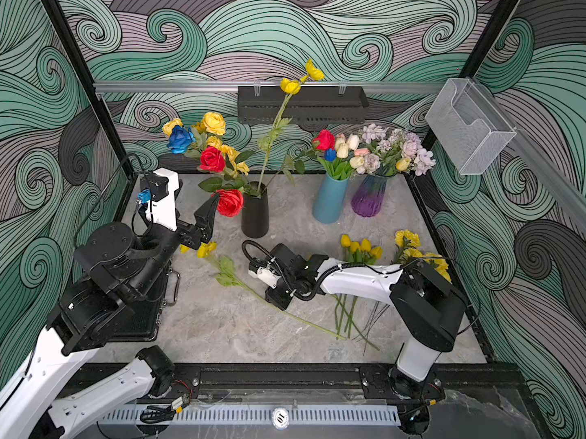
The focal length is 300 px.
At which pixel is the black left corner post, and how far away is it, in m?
(109, 130), 1.087 m
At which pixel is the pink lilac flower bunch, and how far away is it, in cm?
(391, 150), 90.6 cm
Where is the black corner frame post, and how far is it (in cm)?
(423, 149), 87.5 cm
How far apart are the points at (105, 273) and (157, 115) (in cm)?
83.2
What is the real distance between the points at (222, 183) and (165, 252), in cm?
34.1
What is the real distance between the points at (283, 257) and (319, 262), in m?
0.09
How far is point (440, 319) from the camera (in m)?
0.47
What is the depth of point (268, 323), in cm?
84.9
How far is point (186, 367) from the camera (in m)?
0.78
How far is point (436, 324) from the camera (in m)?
0.45
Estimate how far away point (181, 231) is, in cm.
46.9
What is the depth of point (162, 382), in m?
0.65
